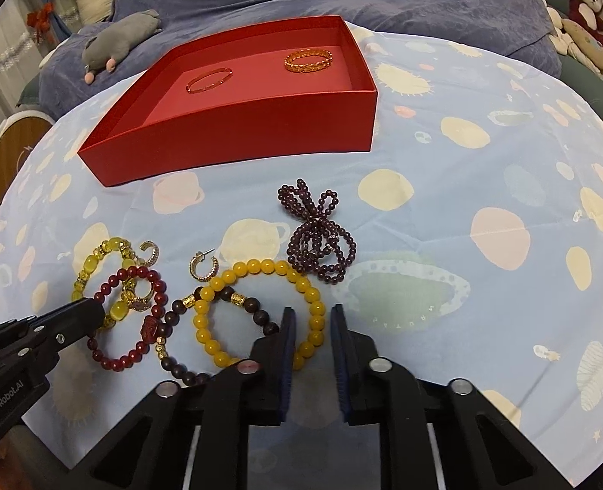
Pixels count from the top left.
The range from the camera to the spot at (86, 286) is 15.3cm.
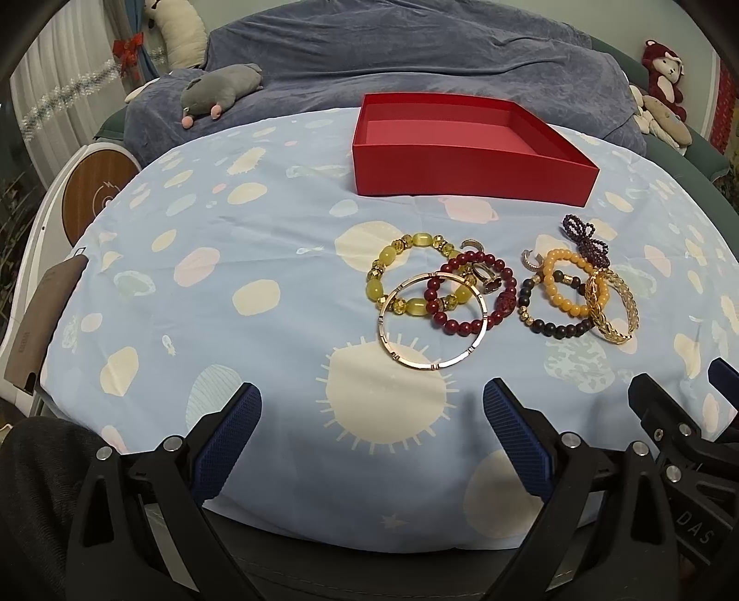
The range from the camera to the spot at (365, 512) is 10.0cm.
